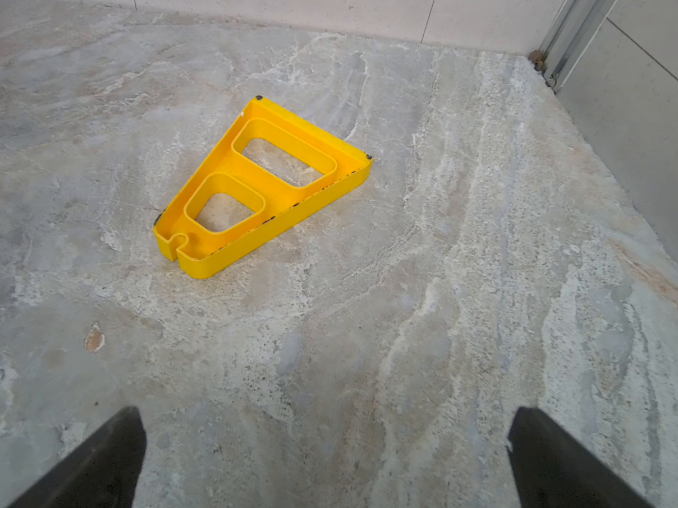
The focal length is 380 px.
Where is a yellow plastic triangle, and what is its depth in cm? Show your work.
Location: (281, 203)
Edges: (197, 278), (317, 127)
Apparent size = sqrt((317 - 197)^2 + (278 - 127)^2) = 193 px
Physical size: about 12.2 cm
Distance from the camera = focal length * physical size / apparent size = 380 * 12.2 / 193 = 24.0 cm
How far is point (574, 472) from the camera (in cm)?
7.0
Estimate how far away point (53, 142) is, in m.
0.249
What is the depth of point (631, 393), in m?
0.193
